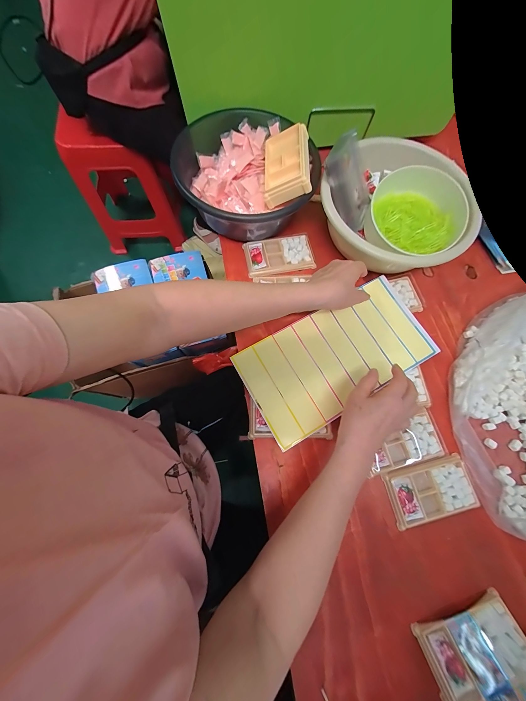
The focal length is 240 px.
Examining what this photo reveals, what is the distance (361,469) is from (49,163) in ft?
6.11

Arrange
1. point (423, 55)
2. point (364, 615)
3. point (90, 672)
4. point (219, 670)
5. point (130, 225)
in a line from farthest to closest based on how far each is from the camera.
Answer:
point (130, 225) > point (423, 55) > point (364, 615) > point (219, 670) > point (90, 672)

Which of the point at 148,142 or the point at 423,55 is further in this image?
the point at 148,142

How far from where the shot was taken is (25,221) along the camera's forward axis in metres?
1.39

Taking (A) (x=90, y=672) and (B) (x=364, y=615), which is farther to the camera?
(B) (x=364, y=615)

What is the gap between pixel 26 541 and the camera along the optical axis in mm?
147

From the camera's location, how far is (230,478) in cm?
98.0

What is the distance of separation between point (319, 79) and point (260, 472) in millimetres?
793

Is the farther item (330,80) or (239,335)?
(330,80)

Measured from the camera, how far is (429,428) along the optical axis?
407mm

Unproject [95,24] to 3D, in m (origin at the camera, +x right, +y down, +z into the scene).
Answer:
(-0.402, -0.783, 0.584)

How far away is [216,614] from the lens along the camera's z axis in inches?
10.40

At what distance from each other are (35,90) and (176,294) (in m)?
1.59

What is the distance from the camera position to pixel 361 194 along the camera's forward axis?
505 millimetres

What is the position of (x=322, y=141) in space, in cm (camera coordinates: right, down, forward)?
(13.9, -48.8, 56.7)

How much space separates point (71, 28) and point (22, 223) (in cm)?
121.3

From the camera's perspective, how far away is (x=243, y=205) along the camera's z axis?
46.9cm

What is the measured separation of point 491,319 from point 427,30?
0.60 metres

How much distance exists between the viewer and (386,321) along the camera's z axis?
457mm

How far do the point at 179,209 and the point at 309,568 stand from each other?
1.39m

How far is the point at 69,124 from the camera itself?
76.1 centimetres

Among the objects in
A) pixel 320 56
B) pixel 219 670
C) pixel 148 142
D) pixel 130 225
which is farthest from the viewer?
pixel 130 225

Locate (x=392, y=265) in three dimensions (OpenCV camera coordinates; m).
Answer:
(0.233, -0.153, 0.436)
